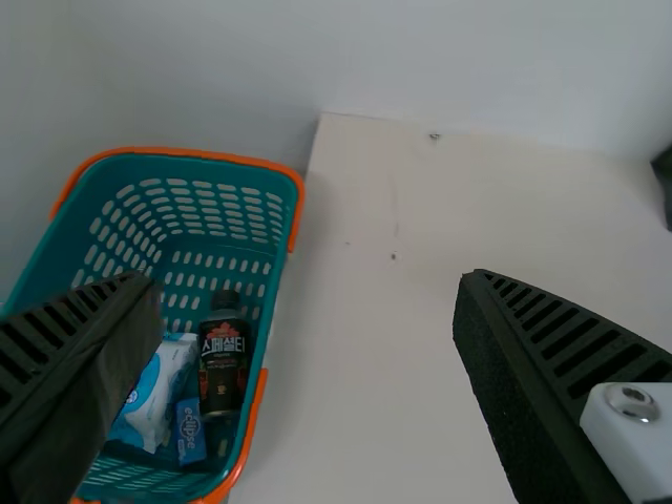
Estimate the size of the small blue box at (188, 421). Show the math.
Real size ≈ 7.4 cm
Endpoints: (186, 399), (193, 462)
Apparent size = √((193 - 186)² + (462 - 399)²) = 63 px
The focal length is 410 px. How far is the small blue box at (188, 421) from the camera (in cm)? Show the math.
Distance = focal length × real size / apparent size = 410 × 7.4 / 63 = 48.2 cm
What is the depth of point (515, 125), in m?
0.573
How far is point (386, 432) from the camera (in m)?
0.407
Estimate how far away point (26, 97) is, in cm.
48.0
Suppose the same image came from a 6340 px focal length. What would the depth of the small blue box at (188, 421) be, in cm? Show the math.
Distance = focal length × real size / apparent size = 6340 × 7.4 / 63 = 744.7 cm
